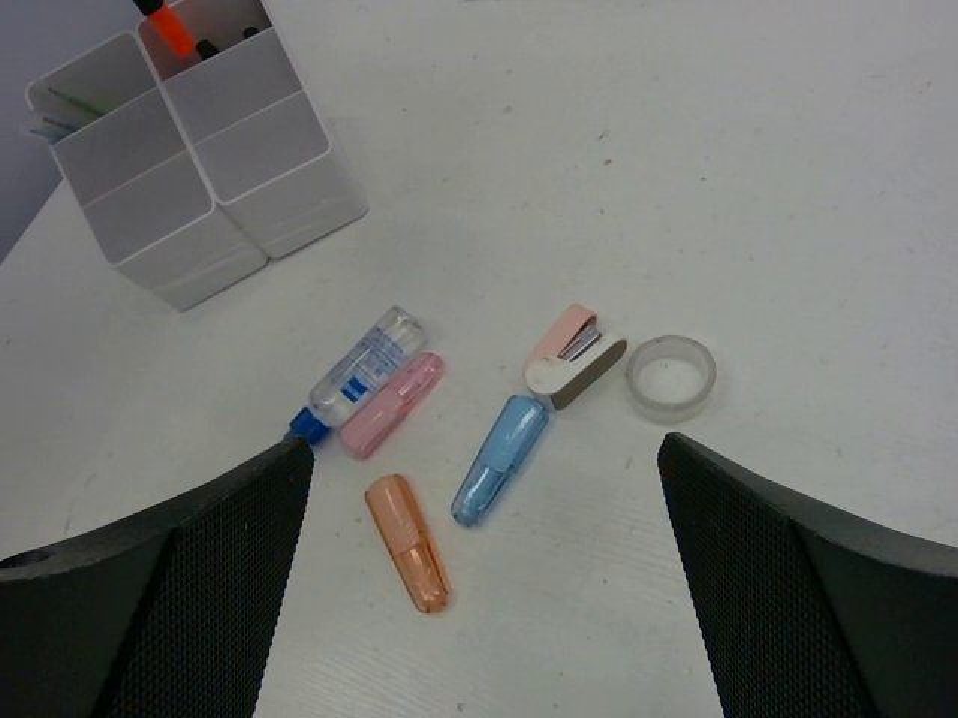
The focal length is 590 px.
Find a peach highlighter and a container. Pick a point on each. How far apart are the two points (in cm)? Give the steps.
Peach highlighter: pixel (409, 542), depth ~ 34.2 cm
Container: pixel (247, 165), depth ~ 44.8 cm
Offset across the image ~ 29.2 cm
Depth offset = 44.8 - 34.2 = 10.6 cm
Distance = sqrt(offset across the image**2 + depth offset**2) = sqrt(29.2**2 + 10.6**2) = 31.1 cm
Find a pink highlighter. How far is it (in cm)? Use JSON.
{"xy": [392, 404], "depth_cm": 38.3}
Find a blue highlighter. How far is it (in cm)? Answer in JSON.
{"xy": [499, 459], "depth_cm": 34.8}
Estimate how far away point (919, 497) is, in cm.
29.7
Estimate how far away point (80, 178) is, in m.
0.439
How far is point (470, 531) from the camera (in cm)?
34.8
